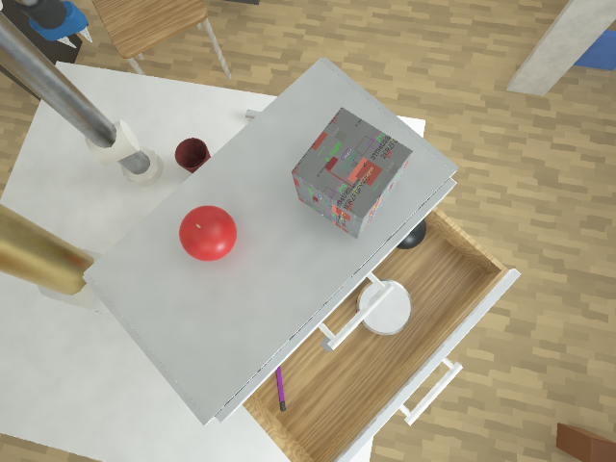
Could you tell me how far apart the can at x=387, y=310 and the cup at x=192, y=154 really are?
=> Approx. 0.64 m
How far away from the viewer does the box at x=349, y=171 sit?
=> Approx. 0.39 m
From where this photo was taken, how far away is the surface at x=74, y=70?
=> Approx. 1.08 m
Length of the straight line joining the surface at x=248, y=119 and the box at x=349, y=171?
=> Approx. 0.67 m
Let me know the depth of the surface at x=248, y=119.
=> Approx. 0.99 m
What's the depth of the cup at x=192, y=154 in this frame?
=> Approx. 0.95 m
How much more distant than the can at x=387, y=310 is the surface at x=455, y=422?
=> Approx. 1.09 m
Is the surface at x=584, y=49 more than 4 m from where the picture was taken? Answer yes or no.
=> No
